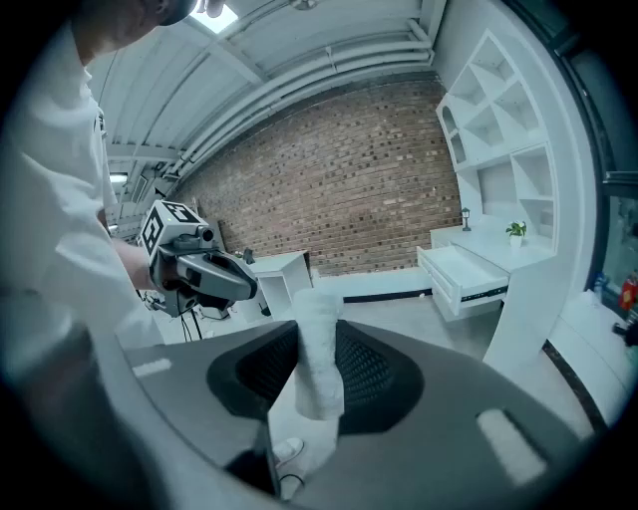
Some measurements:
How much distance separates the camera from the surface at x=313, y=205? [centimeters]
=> 165.4 cm
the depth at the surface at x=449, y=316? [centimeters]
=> 102.0 cm
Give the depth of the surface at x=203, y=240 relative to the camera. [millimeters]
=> 193 mm
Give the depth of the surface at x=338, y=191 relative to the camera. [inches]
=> 60.3 in
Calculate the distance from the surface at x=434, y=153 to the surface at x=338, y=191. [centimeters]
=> 107.3 cm
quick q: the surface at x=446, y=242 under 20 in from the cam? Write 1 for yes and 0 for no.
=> 0
